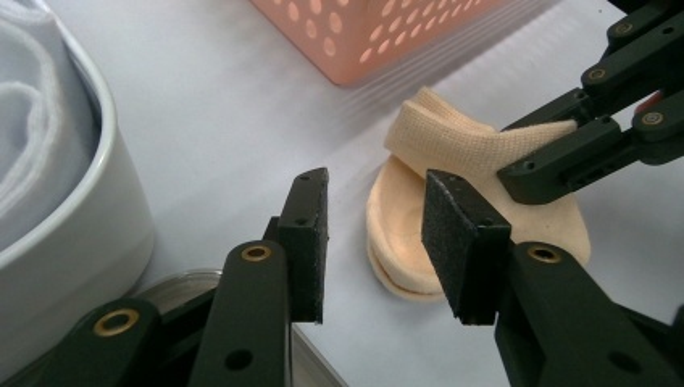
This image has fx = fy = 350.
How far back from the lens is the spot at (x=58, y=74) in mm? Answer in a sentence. The depth at the spot at (x=58, y=74) is 72 millimetres.
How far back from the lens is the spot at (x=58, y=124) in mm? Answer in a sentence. The depth at the spot at (x=58, y=124) is 67 millimetres.
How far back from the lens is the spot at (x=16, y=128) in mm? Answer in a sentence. The depth at the spot at (x=16, y=128) is 66 millimetres.
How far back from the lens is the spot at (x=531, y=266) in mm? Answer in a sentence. The depth at the spot at (x=531, y=266) is 67 millimetres.
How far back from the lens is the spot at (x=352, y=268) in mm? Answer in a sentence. The depth at the spot at (x=352, y=268) is 160 millimetres.
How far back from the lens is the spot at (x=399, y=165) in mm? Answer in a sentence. The depth at the spot at (x=399, y=165) is 169 millimetres.
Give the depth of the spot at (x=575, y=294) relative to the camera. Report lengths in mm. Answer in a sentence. Looking through the camera, the spot at (x=575, y=294) is about 60 millimetres away.
